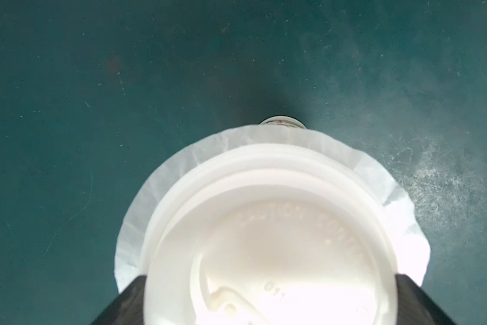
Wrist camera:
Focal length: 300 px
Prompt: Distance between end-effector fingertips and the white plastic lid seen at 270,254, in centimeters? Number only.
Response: 1.7

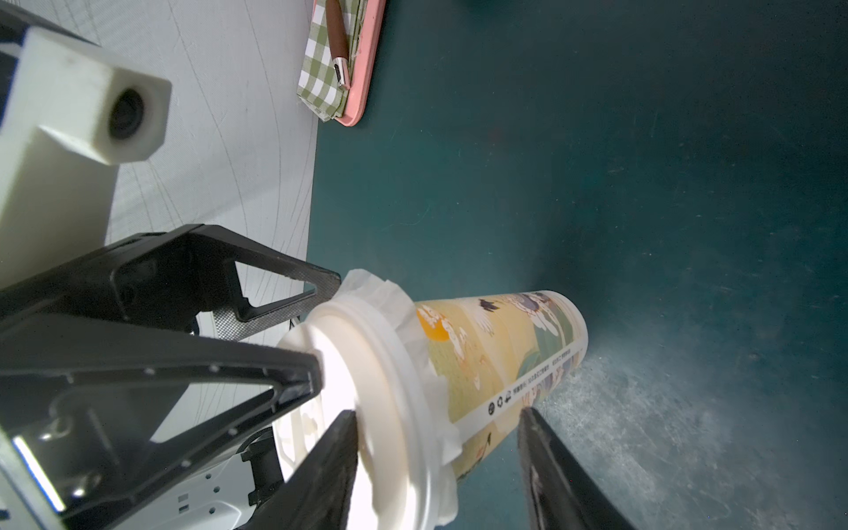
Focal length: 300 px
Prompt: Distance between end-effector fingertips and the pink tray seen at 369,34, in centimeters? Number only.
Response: 44.6

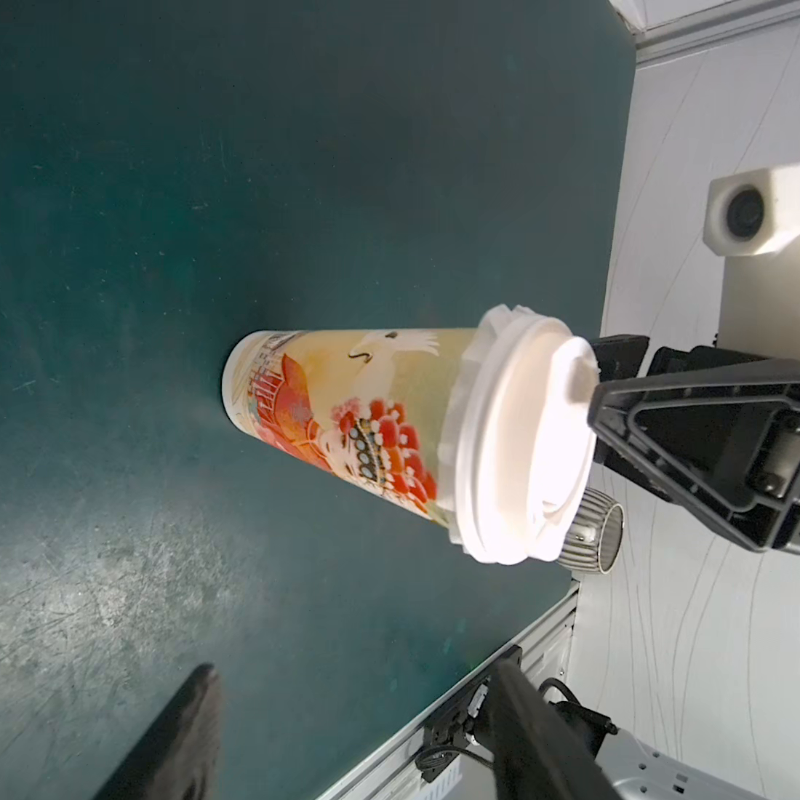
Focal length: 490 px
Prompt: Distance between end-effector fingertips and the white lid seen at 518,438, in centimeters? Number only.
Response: 9.0

